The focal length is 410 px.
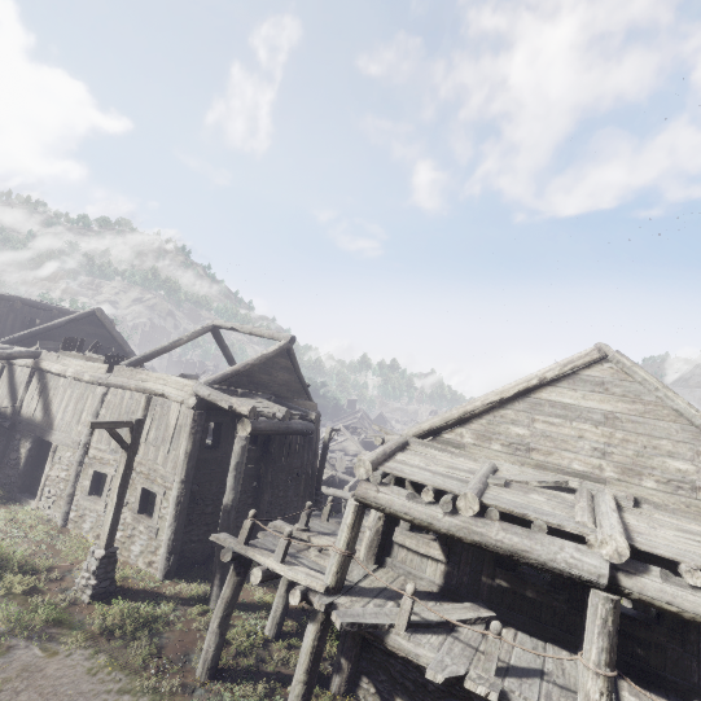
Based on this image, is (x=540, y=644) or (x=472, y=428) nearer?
(x=540, y=644)

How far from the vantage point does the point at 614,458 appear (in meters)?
9.21

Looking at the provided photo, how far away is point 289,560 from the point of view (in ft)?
31.9

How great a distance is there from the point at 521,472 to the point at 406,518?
3.06 meters

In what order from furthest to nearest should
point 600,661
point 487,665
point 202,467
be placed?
point 202,467, point 487,665, point 600,661

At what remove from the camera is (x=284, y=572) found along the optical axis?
29.2 feet

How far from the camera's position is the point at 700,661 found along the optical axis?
7.89 metres

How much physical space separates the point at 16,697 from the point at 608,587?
10582 mm

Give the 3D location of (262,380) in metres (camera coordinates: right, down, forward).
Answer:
(-3.74, 1.25, 17.38)

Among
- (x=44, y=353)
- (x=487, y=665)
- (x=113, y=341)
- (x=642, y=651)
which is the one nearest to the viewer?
(x=487, y=665)

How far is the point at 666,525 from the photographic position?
7.83m

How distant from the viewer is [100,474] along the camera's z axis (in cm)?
1498

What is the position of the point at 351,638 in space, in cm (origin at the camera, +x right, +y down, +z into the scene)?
(0, 676, 1006)

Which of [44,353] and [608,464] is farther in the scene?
[44,353]

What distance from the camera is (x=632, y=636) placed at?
27.4 ft

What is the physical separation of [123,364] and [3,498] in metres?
6.70

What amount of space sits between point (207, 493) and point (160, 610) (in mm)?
3981

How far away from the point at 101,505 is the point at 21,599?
3.94 m

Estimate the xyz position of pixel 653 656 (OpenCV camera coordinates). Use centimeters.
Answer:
(560, 566, 815)

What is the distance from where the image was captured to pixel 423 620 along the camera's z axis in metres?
8.20

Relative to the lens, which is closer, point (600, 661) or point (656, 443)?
point (600, 661)

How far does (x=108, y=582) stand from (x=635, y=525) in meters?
12.6

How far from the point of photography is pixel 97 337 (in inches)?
977
